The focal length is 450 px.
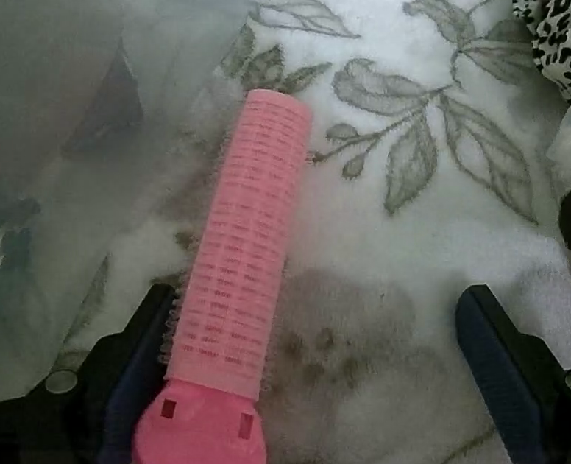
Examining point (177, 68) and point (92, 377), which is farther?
point (177, 68)

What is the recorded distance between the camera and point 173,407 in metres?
0.090

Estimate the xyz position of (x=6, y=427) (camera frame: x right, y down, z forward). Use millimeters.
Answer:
(-54, 40, 70)

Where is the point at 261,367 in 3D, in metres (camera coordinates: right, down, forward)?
(-0.006, 0.031, 0.100)

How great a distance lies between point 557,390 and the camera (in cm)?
7.2

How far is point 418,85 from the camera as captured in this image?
0.493 feet

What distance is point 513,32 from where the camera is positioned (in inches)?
6.34

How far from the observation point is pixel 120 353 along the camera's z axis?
0.090 metres

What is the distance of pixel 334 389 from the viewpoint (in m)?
0.111

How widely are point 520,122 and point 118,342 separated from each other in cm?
14.3

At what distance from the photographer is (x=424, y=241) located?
126 millimetres

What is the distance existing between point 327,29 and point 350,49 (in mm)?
15

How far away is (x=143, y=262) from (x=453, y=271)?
8.9 centimetres

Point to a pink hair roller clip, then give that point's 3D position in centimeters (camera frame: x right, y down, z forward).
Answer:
[239, 257], at (-1.1, 0.6, 10.6)

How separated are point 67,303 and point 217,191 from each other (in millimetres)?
58

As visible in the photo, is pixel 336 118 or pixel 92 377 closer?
pixel 92 377

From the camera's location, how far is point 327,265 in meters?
0.125

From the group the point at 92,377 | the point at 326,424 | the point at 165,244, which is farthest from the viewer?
the point at 165,244
